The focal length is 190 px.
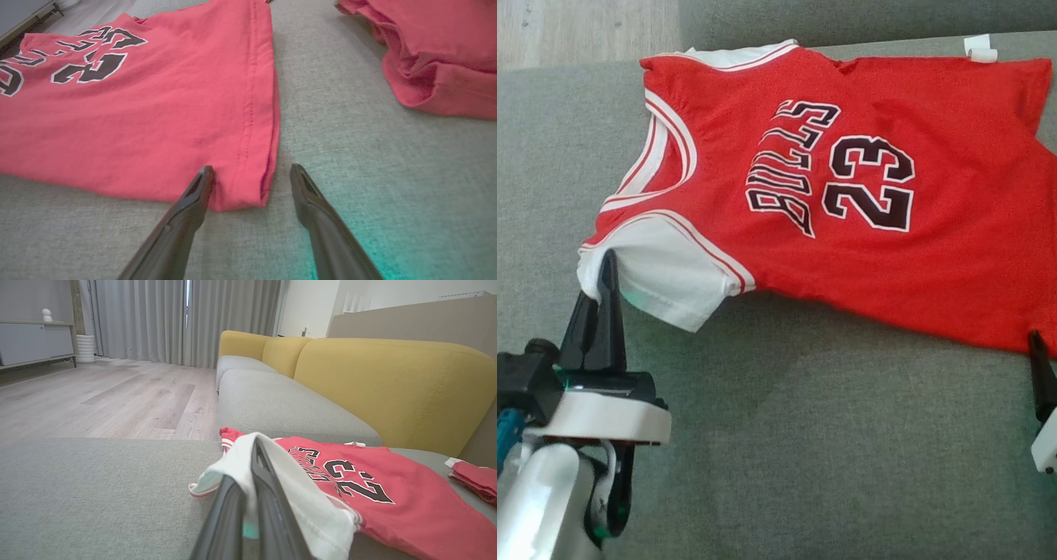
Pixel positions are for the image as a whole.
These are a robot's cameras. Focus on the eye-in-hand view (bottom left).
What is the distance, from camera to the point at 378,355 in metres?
0.780

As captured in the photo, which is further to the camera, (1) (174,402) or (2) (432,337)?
(1) (174,402)

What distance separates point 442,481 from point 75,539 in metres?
0.504

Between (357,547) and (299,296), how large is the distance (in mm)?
2821

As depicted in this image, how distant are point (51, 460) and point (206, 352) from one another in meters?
3.412

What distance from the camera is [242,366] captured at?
1.678m

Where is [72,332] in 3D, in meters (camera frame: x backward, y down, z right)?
(-2.066, -1.100, -2.018)

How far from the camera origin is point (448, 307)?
775 mm

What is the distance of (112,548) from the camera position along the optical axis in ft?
0.546

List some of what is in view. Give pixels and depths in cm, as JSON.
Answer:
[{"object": "wooden floor", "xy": [97, 396], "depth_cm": 147.4}]

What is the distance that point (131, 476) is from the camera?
0.839 feet

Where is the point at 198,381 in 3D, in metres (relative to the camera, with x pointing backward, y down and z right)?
(-2.422, -0.601, -0.638)

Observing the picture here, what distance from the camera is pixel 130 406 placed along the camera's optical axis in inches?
55.28

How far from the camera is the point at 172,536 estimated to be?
0.184 meters

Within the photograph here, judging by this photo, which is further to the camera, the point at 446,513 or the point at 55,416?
the point at 55,416

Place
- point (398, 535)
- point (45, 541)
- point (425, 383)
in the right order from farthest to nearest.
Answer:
point (425, 383), point (398, 535), point (45, 541)

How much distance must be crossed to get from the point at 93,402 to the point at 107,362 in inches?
67.91

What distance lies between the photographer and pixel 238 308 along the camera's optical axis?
3.142 meters
